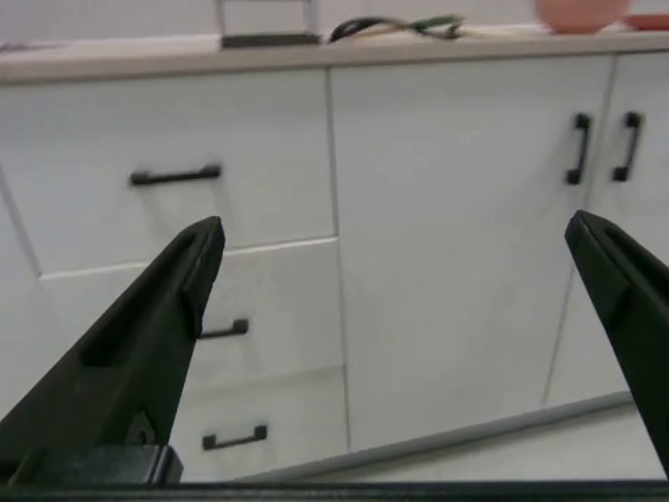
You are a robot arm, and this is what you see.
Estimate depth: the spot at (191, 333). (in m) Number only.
0.115
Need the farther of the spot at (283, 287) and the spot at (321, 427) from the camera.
spot at (321, 427)
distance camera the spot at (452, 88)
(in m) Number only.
0.574
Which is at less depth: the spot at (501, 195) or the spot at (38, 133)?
spot at (38, 133)
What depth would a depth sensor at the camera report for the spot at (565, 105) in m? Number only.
0.614
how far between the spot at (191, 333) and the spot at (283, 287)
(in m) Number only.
0.535
